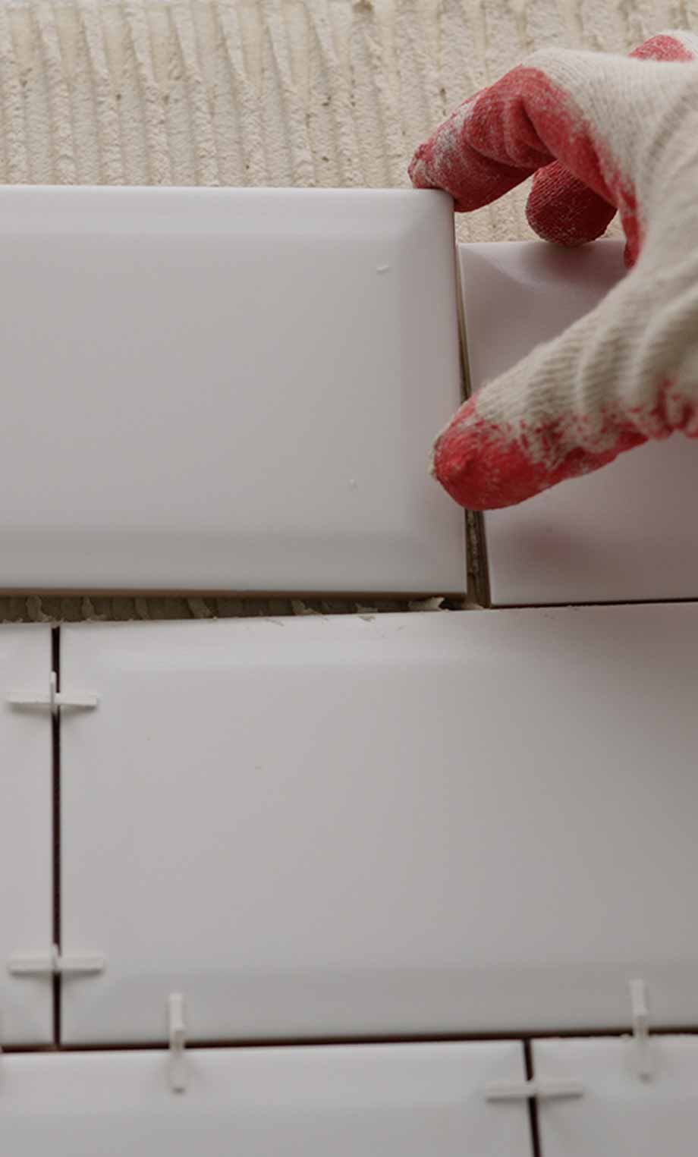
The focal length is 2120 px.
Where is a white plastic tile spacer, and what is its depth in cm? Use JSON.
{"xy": [176, 1042], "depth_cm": 47.3}
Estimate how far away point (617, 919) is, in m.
0.485
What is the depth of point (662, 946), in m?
0.484
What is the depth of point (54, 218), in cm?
51.9
